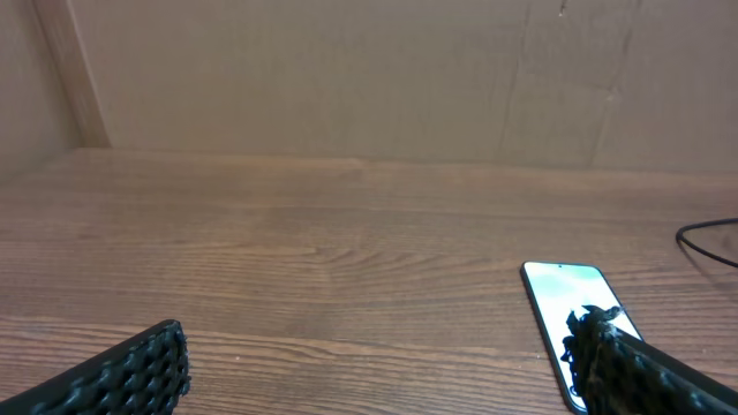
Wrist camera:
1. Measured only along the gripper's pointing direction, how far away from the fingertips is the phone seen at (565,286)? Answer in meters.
0.209m or so.
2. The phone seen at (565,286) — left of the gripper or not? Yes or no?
No.
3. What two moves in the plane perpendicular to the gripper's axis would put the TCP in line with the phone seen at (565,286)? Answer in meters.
You'd move 0.182m to the right and 0.146m down.
